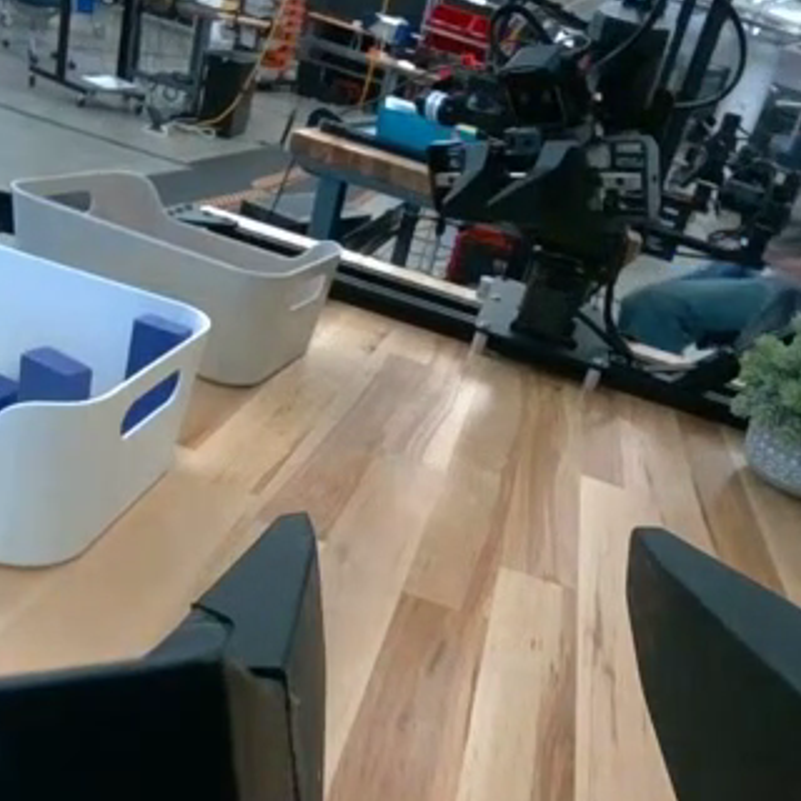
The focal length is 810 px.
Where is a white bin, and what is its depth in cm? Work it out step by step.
Location: (118, 236)
Edges: (16, 221), (313, 326)
Size in the image = sqrt((313 - 16)^2 + (326 - 221)^2) = 315 px
Real size ≈ 20.0 cm
Depth = focal length * real size / size in the image = 810 * 20.0 / 315 = 51.4 cm
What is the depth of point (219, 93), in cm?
497.1
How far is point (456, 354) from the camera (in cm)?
72.2
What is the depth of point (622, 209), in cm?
59.7
